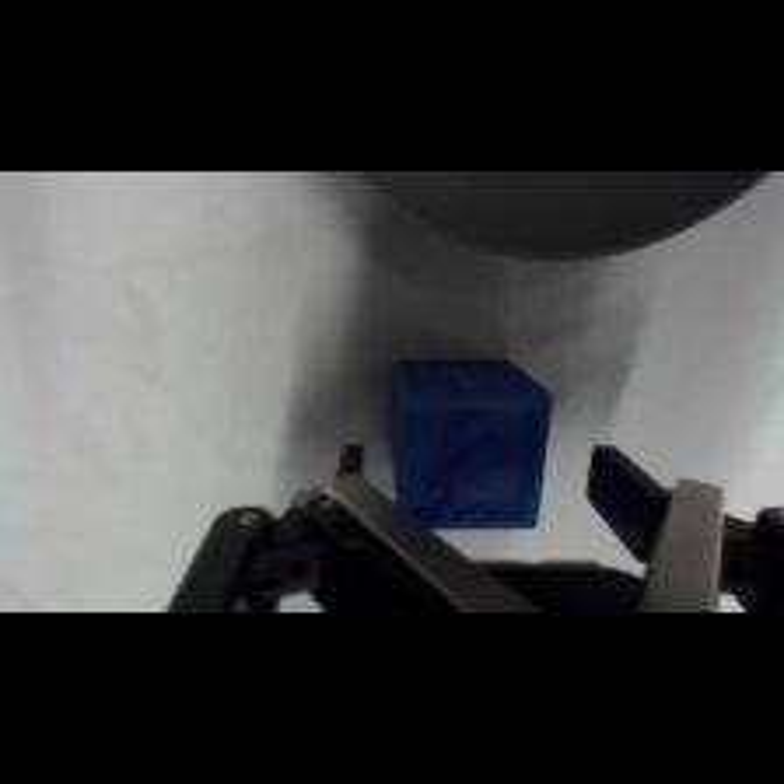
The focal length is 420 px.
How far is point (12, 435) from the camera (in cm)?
20.2
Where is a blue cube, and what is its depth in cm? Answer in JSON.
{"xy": [470, 435], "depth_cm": 15.8}
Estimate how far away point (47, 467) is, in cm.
20.8
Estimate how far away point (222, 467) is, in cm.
21.1
